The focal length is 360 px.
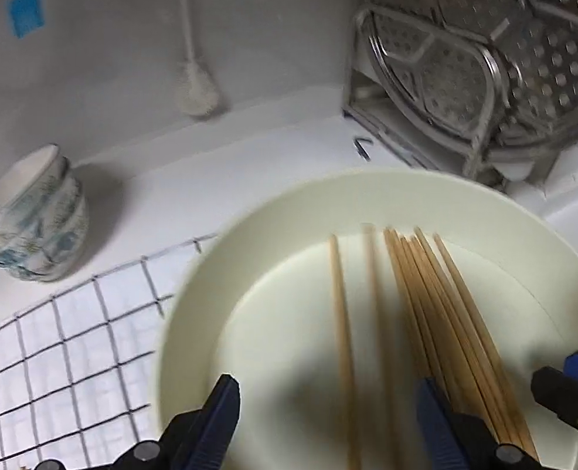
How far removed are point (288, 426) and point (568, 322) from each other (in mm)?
220

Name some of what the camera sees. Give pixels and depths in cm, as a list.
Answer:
- checked mat (36, 342): 24.8 cm

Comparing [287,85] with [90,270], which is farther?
[287,85]

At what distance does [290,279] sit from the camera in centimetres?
26.0

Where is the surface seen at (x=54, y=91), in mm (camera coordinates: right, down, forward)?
(-248, -161, 299)

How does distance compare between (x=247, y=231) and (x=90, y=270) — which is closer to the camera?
(x=247, y=231)

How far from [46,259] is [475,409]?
1.160 ft

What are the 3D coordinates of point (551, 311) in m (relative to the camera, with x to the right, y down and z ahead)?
(0.205, 0.054, 0.223)

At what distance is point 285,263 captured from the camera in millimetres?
269

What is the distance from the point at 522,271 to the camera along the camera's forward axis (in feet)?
0.80

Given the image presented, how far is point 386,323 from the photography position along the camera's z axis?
23.3 cm

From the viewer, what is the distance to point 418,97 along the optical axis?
34.3 centimetres

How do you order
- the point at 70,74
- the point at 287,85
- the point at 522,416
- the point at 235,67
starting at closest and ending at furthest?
1. the point at 522,416
2. the point at 70,74
3. the point at 235,67
4. the point at 287,85

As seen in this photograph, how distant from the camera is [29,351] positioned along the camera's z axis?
0.24 metres

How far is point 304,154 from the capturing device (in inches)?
16.26

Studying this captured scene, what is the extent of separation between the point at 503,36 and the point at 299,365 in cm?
30.6

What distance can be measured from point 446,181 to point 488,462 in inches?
8.75

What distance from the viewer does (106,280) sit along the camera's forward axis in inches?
10.73
